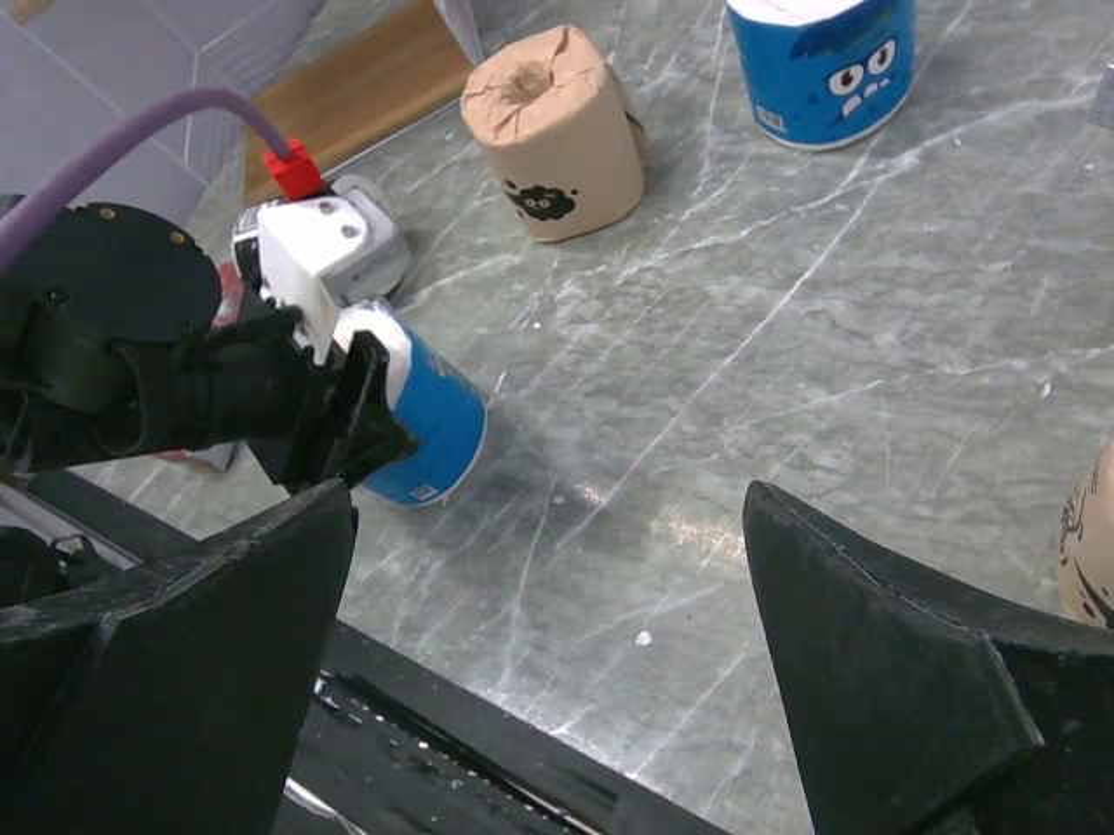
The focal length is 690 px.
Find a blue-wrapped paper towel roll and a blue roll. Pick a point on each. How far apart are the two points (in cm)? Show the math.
Blue-wrapped paper towel roll: pixel (825, 61), depth ≈ 42.2 cm
Blue roll: pixel (436, 400), depth ≈ 44.1 cm
Difference in the image plane ≈ 32.4 cm
Depth difference = 44.1 - 42.2 = 1.9 cm
Straight-line distance = sqrt(difference in the image plane^2 + depth difference^2) = sqrt(32.4^2 + 1.9^2) = 32.5 cm
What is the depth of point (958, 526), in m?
0.362
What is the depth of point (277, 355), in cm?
32.6
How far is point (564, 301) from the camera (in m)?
0.523
